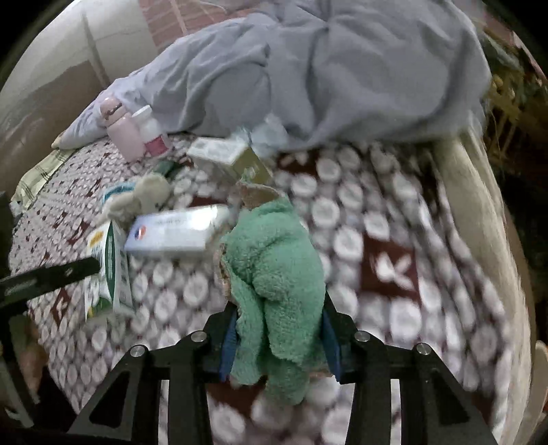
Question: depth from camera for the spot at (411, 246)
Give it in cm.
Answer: 16 cm.

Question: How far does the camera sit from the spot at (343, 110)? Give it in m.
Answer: I'd estimate 0.16 m.

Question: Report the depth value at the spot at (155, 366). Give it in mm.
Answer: The spot at (155, 366) sits about 61 mm away.

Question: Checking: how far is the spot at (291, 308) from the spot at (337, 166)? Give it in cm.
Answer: About 17 cm.

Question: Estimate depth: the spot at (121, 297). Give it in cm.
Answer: Its depth is about 16 cm.

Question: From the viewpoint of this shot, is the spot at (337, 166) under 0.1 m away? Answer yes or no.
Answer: No

